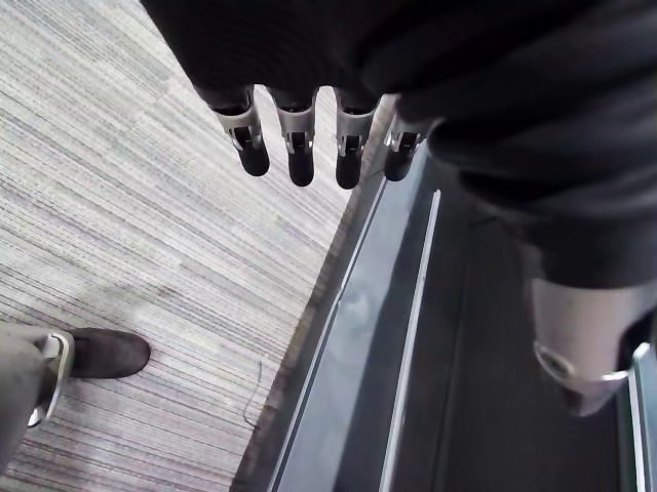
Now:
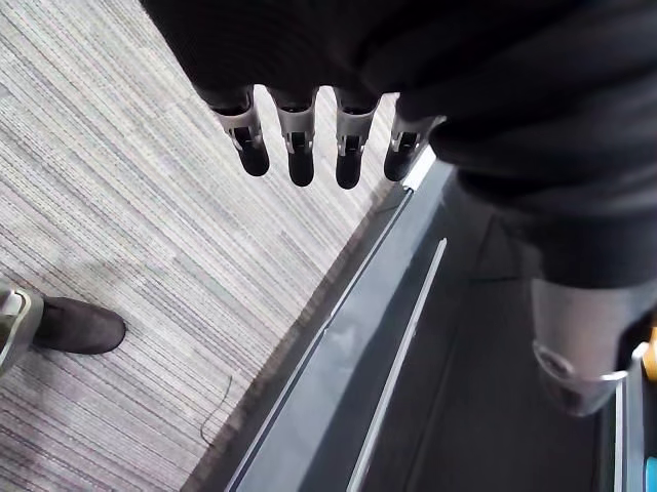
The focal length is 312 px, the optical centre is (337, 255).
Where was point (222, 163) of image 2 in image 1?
[204, 162]
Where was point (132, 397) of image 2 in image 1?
[173, 399]
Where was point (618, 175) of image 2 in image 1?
on the gripper
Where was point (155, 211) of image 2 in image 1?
[151, 223]
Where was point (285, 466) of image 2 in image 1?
[328, 432]
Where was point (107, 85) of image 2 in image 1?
[72, 108]
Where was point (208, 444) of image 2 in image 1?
[253, 426]
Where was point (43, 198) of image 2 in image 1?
[41, 233]
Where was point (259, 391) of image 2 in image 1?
[289, 369]
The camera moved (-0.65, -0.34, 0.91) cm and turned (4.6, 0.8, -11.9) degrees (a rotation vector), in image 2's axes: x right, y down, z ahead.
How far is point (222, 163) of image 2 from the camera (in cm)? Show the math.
Same point in image 1: (204, 162)
Lens distortion: small
With the camera's turn undone = (204, 162) rotated by (-4.6, -0.8, 11.9) degrees = (221, 163)
Parallax in x = 221 - 222 = -1 px, too small to triangulate
Estimated depth ≈ 60.8 cm
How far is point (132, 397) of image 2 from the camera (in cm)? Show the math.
Same point in image 1: (173, 399)
Lens distortion: small
With the camera's turn undone = (173, 399) rotated by (-4.6, -0.8, 11.9) degrees = (131, 392)
Parallax in y = 392 - 397 = -5 px, too small to triangulate
Estimated depth ≈ 46.8 cm
